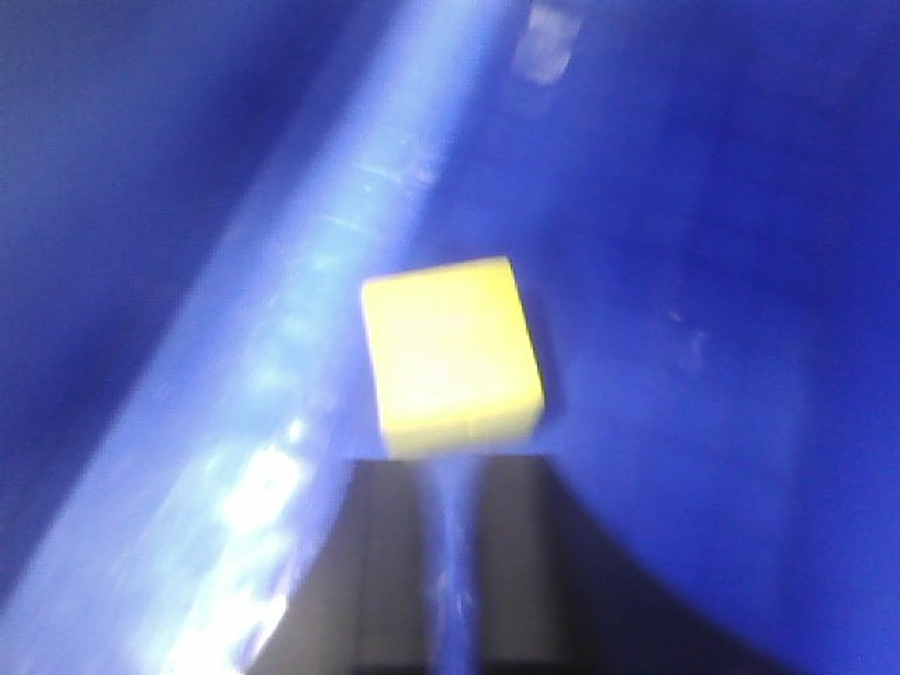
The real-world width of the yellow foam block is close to 6.1 cm.
